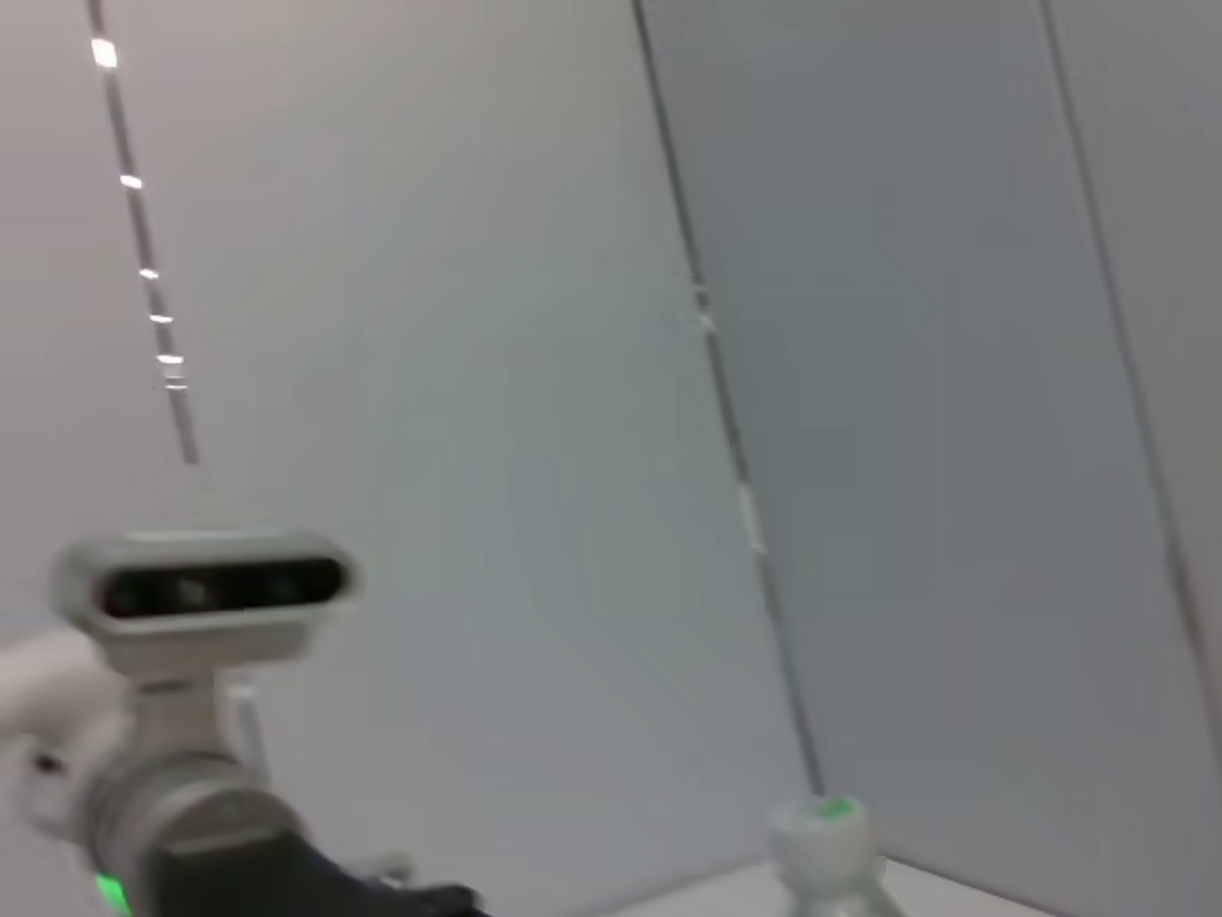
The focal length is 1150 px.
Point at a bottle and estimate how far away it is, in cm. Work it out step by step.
Pixel: (825, 839)
Endpoints: (782, 878), (877, 850)
Size in the image = sqrt((877 - 782)^2 + (878 - 850)^2) = 99 px
Physical size: about 3.1 cm
Distance = focal length * physical size / size in the image = 1150 * 3.1 / 99 = 36.0 cm
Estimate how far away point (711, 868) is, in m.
0.877
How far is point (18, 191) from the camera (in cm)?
76.8
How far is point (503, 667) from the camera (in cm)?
84.1
